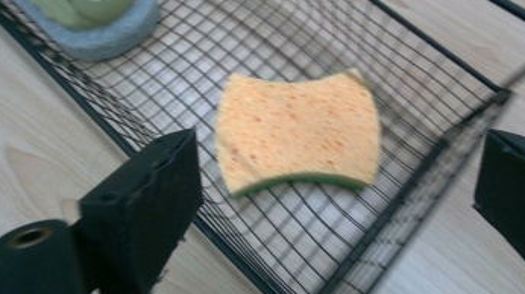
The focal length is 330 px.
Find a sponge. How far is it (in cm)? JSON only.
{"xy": [298, 129], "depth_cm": 20.0}
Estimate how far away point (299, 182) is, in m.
0.21
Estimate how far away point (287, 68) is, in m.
0.25
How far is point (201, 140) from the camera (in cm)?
22.5
